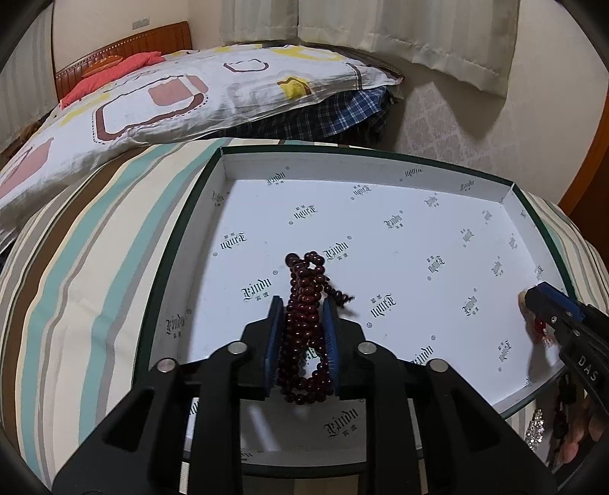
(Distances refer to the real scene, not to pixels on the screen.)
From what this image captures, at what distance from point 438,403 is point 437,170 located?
0.210m

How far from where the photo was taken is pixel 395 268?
152 millimetres

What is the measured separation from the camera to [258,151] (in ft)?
0.603

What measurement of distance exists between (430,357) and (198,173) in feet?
0.837

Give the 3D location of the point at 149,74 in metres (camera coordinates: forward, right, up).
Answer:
(0.543, -0.575, 0.631)

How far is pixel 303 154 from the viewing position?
0.613 ft

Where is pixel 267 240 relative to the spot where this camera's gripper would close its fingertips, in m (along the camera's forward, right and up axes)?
(0.031, -0.026, 0.038)

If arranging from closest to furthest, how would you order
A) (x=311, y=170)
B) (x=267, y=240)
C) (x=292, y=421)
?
(x=292, y=421), (x=267, y=240), (x=311, y=170)

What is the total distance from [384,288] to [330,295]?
0.041 metres

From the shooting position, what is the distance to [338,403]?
0.099m

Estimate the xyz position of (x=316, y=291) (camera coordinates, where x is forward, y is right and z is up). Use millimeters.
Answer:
(121, 6, -24)

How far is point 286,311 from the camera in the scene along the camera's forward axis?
4.76 inches

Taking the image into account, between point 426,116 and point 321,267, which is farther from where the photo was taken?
point 426,116

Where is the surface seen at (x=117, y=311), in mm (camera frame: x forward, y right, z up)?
(116, -127, -45)

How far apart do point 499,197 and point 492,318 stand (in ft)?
0.558

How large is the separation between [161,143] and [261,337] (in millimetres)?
401

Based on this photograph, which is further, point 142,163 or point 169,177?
point 142,163

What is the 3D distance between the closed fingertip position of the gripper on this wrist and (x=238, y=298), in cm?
3.9

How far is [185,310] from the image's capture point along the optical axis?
0.122 meters

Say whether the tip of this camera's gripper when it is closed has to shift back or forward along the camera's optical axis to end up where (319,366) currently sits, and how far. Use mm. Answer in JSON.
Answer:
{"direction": "back", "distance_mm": 24}

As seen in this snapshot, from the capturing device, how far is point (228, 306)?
130 mm

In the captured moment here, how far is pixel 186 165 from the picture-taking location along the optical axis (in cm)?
23.1

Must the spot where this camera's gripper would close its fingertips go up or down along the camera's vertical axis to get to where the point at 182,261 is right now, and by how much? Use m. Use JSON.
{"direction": "up", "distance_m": 0.026}

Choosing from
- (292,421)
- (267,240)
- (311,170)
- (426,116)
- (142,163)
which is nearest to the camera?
(292,421)

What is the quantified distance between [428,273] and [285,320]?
107 mm

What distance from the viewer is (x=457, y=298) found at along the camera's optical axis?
0.139m
